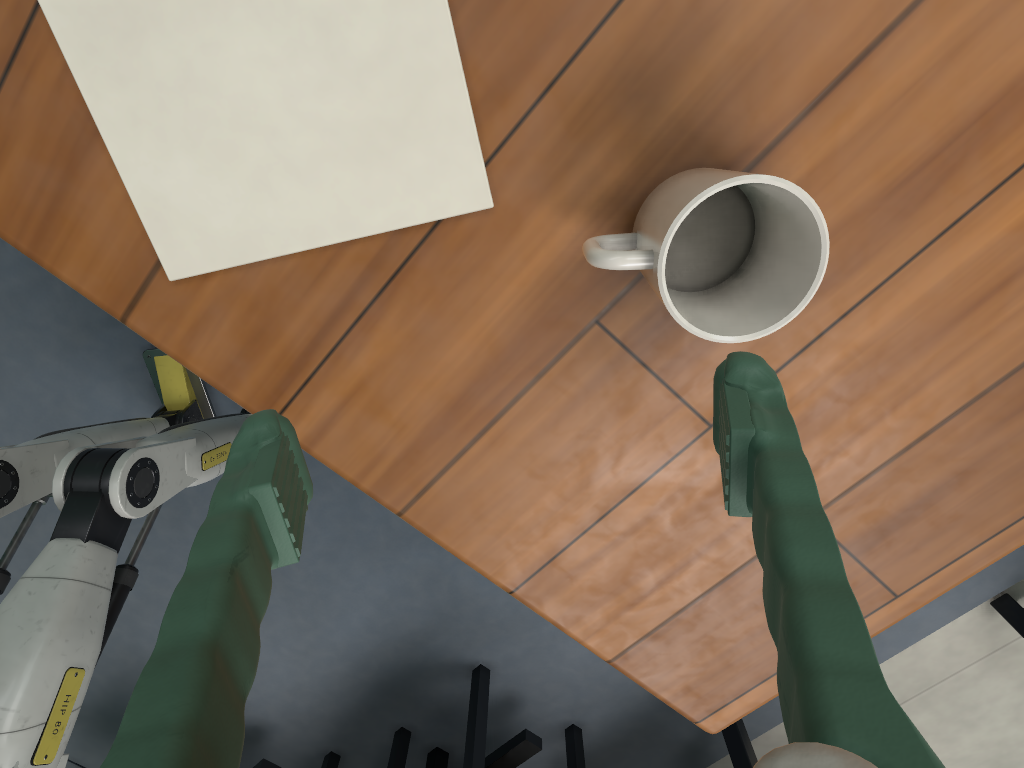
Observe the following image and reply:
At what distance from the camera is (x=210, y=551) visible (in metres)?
0.120

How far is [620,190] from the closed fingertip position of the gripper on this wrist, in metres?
0.260

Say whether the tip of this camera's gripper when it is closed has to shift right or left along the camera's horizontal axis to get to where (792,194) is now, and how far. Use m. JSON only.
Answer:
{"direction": "right", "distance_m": 0.147}

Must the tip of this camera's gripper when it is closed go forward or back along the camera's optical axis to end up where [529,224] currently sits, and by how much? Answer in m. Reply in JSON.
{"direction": "forward", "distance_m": 0.214}

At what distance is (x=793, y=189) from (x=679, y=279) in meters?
0.116

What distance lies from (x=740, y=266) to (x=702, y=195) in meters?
0.121

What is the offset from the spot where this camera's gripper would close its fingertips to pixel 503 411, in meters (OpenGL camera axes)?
(-0.004, -0.008, -0.273)

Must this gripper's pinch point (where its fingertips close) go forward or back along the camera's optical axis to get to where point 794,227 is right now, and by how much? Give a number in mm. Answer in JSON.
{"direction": "forward", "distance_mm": 149}

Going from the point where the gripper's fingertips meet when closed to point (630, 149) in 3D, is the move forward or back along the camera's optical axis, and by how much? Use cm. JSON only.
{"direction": "forward", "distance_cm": 19.4}

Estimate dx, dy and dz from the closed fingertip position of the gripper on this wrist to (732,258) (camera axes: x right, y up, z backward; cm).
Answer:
(15.4, 10.0, -21.5)

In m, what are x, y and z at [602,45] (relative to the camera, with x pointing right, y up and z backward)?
(0.055, 0.206, -0.346)

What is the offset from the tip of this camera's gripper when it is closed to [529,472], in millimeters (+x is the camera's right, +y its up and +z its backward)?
(17, -60, -295)

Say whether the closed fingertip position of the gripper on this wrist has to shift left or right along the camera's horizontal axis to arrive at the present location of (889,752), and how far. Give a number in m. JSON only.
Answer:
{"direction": "right", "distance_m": 0.046}

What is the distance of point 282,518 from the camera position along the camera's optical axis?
5.64 inches

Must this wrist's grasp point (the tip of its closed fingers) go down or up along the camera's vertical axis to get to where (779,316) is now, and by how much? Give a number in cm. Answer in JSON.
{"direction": "up", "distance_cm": 5.1}

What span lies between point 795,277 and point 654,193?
4.02 inches

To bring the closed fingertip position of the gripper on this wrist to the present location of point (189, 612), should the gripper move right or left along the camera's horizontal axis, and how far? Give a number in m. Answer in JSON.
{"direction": "left", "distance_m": 0.056}

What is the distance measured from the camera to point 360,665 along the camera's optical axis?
1.597 m

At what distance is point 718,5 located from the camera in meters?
0.337

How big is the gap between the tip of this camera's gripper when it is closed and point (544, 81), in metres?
0.271
